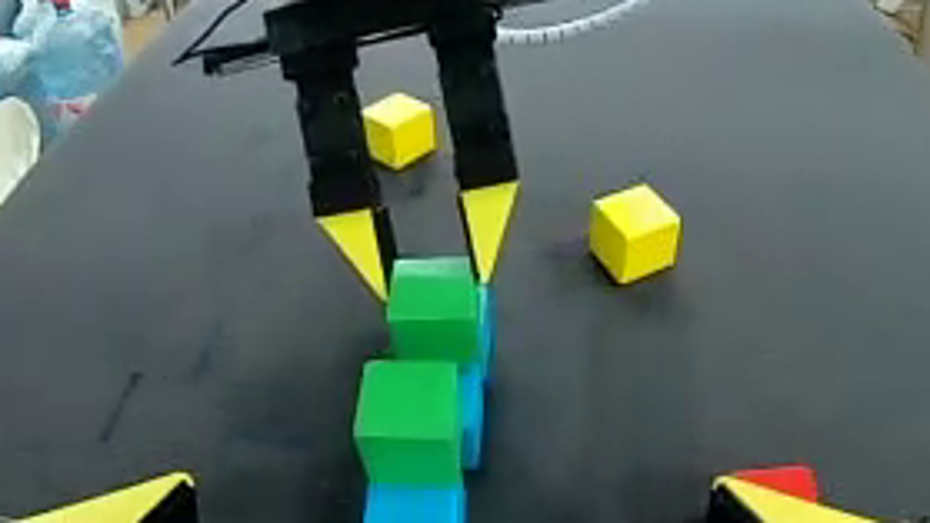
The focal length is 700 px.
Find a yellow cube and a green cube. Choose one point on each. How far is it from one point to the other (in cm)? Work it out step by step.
Yellow cube: at (635, 234), depth: about 30.7 cm
Green cube: at (405, 431), depth: about 20.6 cm
Offset in the image plane: about 11.3 cm
Depth offset = 30.7 - 20.6 = 10.1 cm
Straight-line distance = sqrt(offset in the image plane^2 + depth offset^2) = sqrt(11.3^2 + 10.1^2) = 15.2 cm
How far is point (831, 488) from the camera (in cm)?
23.0
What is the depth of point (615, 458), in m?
0.257
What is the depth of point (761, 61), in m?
0.484
